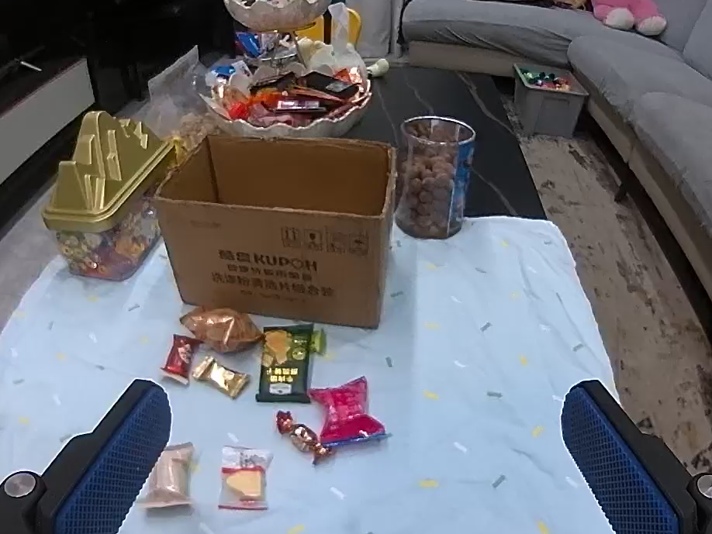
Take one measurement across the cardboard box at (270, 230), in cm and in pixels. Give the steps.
Real span ~ 20.6 cm
Opposite edges: (263, 313), (280, 138)
Span in the image = sqrt((280 - 263)**2 + (313 - 138)**2) = 176 px
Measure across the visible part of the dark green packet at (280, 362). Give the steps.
Real span ~ 4.9 cm
Opposite edges: (261, 360), (309, 366)
Span in the image = sqrt((309 - 261)**2 + (366 - 360)**2) = 48 px
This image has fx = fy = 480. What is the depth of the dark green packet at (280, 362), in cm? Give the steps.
Distance = focal length * real span / span in the image = 480 * 4.9 / 48 = 49.0 cm
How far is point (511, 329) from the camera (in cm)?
52.0
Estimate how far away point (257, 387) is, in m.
0.455
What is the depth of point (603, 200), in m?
1.488
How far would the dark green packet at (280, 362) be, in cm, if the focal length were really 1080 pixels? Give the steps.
Distance = focal length * real span / span in the image = 1080 * 4.9 / 48 = 110.2 cm
